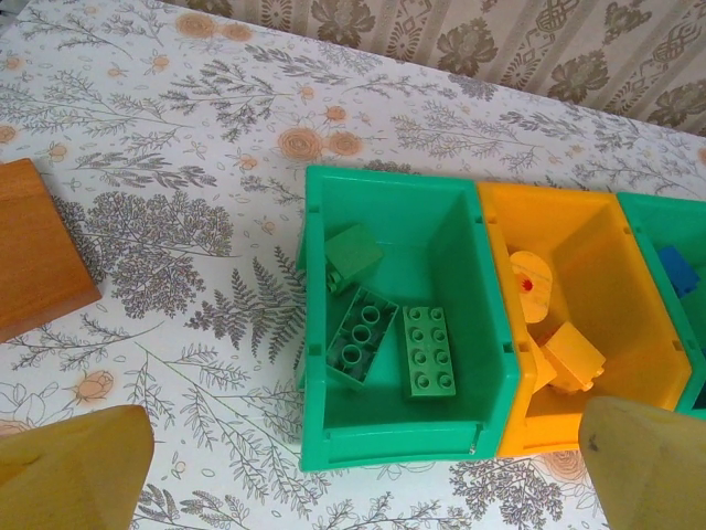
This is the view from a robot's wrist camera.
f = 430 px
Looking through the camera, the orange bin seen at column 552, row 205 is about 327 millimetres away.
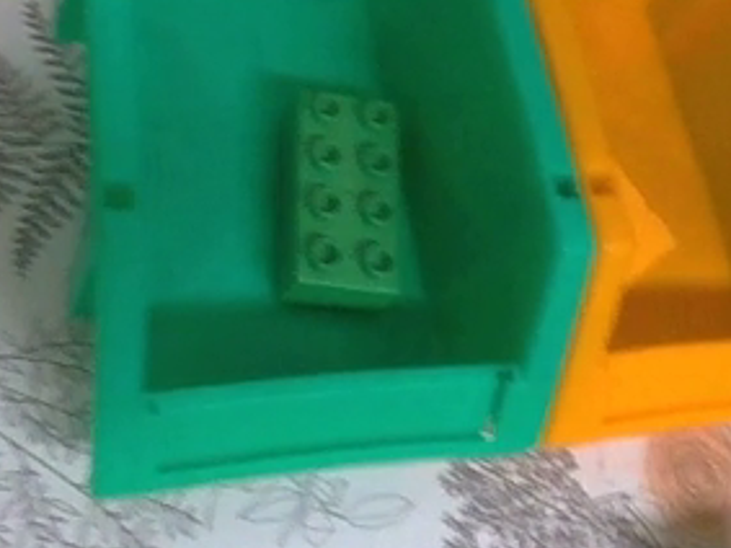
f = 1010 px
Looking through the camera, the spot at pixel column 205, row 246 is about 299 millimetres away.
